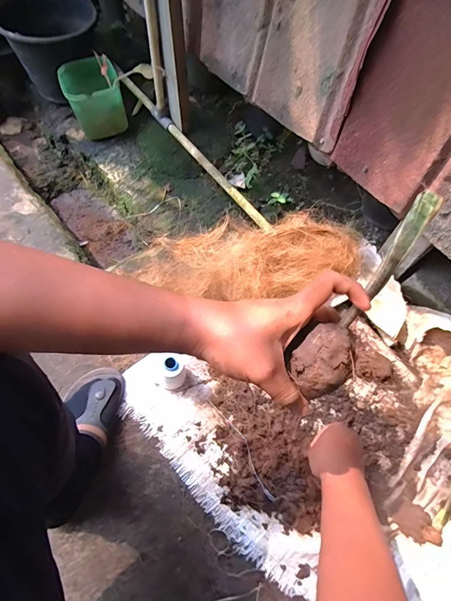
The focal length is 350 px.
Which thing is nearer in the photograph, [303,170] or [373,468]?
[373,468]

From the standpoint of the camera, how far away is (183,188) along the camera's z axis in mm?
958

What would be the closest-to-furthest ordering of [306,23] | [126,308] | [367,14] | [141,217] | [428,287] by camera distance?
[126,308], [367,14], [306,23], [428,287], [141,217]

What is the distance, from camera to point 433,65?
18.79 inches

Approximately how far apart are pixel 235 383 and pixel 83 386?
0.984 ft

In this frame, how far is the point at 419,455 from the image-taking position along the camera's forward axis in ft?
2.191

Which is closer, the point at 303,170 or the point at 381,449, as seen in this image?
the point at 381,449

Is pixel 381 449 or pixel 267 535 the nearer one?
pixel 267 535

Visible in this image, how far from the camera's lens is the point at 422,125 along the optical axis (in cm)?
52.2

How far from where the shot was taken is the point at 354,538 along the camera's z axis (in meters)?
0.340

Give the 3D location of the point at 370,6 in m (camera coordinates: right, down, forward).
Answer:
(0.202, -0.410, 0.489)

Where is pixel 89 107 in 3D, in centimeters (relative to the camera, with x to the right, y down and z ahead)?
(-35.1, -49.9, 90.7)

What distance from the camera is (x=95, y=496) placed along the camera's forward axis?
0.635m

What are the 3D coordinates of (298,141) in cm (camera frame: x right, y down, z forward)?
(21.1, -46.1, 101.8)

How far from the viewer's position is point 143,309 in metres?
0.267

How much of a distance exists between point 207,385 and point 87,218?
2.266 feet

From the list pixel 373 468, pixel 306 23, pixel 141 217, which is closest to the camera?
pixel 306 23

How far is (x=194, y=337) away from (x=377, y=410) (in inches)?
22.61

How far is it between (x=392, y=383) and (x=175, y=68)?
2.821 ft

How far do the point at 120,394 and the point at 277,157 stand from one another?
2.486 feet

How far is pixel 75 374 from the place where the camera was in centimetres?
73.9

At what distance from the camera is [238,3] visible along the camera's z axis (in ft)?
2.200

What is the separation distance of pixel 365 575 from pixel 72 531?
0.513m
